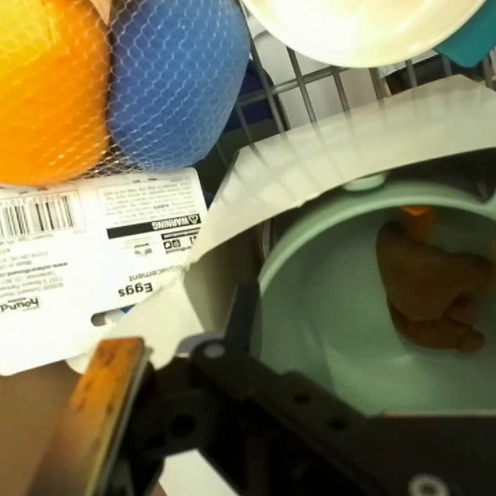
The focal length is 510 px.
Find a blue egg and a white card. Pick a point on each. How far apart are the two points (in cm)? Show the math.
Blue egg: at (180, 38), depth ~ 20.2 cm
White card: at (79, 243), depth ~ 22.4 cm
Gap in the image plane ~ 9.6 cm
Depth gap = 22.4 - 20.2 = 2.2 cm
Straight-line distance = sqrt(gap in the image plane**2 + depth gap**2) = sqrt(9.6**2 + 2.2**2) = 9.8 cm
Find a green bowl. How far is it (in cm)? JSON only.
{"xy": [324, 336], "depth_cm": 24.3}
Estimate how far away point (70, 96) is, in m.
0.191
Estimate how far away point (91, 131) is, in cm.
20.5
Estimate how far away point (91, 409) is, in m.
0.094
